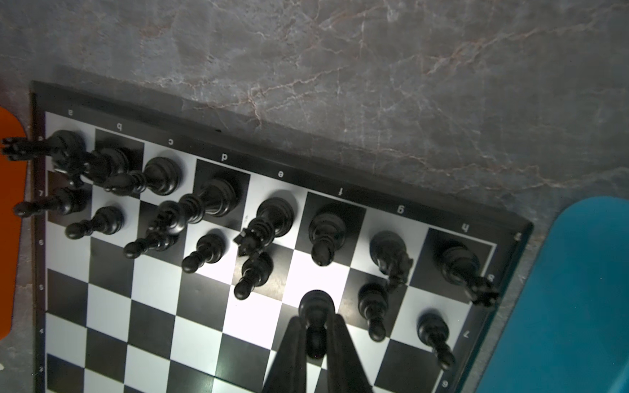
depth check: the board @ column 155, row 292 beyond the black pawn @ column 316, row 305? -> Yes.
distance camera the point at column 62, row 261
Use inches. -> 6 inches.
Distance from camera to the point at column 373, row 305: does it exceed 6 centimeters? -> Yes.
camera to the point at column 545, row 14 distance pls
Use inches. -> 4 inches.
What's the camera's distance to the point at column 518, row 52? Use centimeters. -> 11 centimeters.
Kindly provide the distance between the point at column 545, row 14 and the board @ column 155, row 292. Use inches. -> 10 inches.
